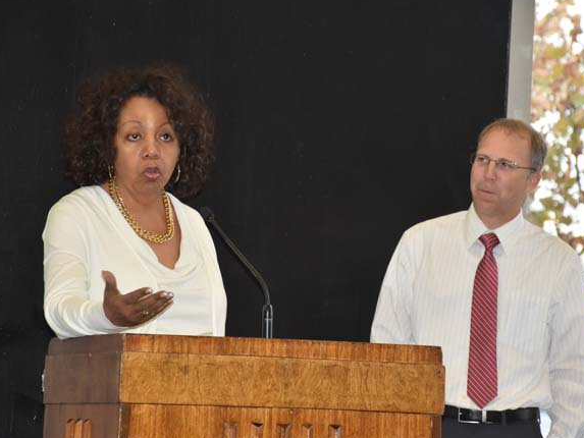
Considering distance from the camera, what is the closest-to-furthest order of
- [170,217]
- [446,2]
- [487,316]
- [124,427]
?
[124,427] < [170,217] < [487,316] < [446,2]

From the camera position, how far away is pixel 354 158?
746cm

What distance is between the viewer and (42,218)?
21.6 ft

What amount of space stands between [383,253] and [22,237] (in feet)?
5.07

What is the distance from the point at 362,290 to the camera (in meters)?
7.45

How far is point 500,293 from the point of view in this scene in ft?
21.9

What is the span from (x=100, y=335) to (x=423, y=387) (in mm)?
626

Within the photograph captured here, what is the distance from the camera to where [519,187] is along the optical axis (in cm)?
684

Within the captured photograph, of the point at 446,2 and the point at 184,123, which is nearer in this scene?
the point at 184,123

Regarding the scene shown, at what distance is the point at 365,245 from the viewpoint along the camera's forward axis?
7.48 m

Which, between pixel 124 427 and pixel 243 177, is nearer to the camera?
pixel 124 427

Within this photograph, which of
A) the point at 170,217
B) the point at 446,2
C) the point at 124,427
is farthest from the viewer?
the point at 446,2

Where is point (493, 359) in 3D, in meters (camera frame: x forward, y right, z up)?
(6.42, 0.62, -0.43)

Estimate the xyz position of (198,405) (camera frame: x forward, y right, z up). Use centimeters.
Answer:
(371, -17, -33)

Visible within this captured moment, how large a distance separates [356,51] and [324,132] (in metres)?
0.34

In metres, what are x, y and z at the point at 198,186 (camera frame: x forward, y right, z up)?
(6.04, -0.27, 0.09)

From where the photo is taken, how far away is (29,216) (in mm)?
6550

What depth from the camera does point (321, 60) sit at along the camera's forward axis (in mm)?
7419

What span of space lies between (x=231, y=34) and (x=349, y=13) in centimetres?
56

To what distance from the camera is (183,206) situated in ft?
18.7

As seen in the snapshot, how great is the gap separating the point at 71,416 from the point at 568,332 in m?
2.74

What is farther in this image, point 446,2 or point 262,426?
point 446,2

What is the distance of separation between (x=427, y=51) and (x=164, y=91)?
7.47ft
